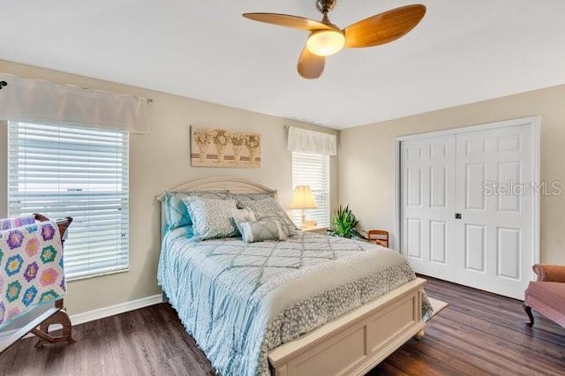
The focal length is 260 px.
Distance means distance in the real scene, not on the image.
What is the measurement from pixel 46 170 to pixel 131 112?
0.92 meters

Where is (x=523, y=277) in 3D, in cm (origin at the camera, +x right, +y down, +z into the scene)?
(269, 100, 292)

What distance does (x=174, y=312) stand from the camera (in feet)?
8.86

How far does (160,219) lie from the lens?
115 inches

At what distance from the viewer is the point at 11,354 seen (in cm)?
200

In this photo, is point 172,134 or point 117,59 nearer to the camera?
point 117,59

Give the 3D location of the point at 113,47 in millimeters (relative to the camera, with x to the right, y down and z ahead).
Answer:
(-1333, -1110, 2057)

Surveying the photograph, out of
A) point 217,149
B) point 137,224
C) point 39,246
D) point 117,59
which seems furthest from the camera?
point 217,149

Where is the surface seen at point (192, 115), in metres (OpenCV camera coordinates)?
(-1.08, -0.88, 3.15)

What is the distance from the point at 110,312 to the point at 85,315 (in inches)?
8.1

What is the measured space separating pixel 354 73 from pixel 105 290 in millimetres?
3297

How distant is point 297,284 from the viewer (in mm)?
1479

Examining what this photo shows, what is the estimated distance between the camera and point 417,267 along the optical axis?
3.86 meters

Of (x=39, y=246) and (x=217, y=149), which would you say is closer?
(x=39, y=246)

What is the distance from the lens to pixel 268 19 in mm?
1392

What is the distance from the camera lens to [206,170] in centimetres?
327

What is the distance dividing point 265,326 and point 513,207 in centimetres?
325

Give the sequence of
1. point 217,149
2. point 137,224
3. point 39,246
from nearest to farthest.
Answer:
point 39,246 < point 137,224 < point 217,149

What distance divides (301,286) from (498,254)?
2.96 metres

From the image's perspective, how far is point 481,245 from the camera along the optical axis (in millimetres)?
3244

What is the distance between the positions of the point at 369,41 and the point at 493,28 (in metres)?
1.04

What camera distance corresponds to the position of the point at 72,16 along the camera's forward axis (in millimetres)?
1707
